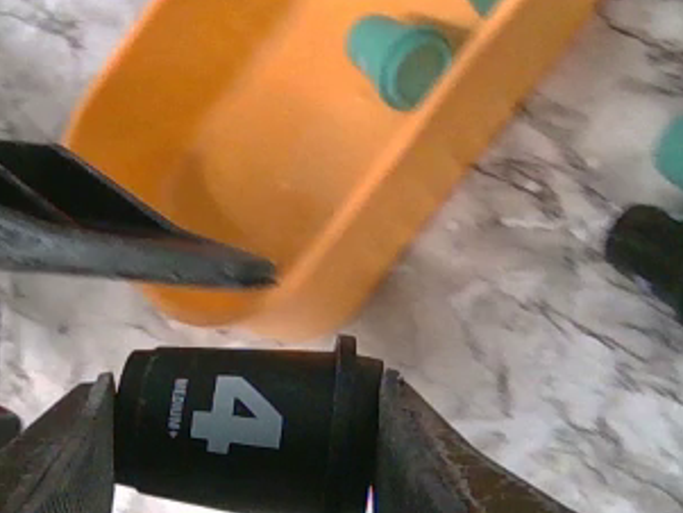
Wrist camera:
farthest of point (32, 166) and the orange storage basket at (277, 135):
the orange storage basket at (277, 135)
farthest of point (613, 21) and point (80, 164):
point (613, 21)
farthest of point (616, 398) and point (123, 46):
point (123, 46)
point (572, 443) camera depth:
31.4 cm
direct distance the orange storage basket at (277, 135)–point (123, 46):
8.2 cm
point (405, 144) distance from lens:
31.1 cm
